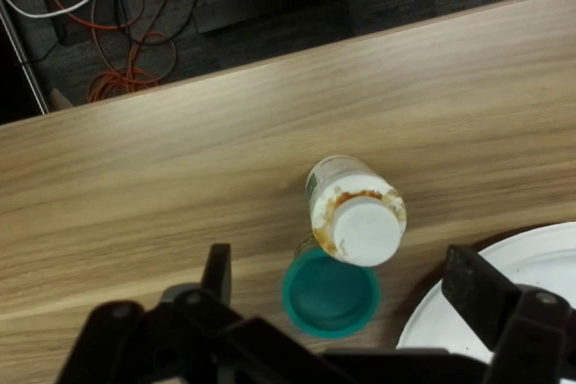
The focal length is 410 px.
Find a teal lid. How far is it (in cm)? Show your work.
Location: (330, 288)
Edge pixels: (284, 278), (373, 314)
Size in pixels = √((373 - 284)² + (314 - 278)²) = 96 px
Actual size ≈ 5.0 cm
Depth = focal length × actual size / size in pixels = 410 × 5.0 / 96 = 21.4 cm
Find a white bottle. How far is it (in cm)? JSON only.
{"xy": [357, 209], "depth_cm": 15.9}
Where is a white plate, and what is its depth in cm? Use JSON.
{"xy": [557, 257], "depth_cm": 24.3}
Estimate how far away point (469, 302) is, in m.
0.14
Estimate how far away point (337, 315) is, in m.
0.22
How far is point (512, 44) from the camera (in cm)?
22.8
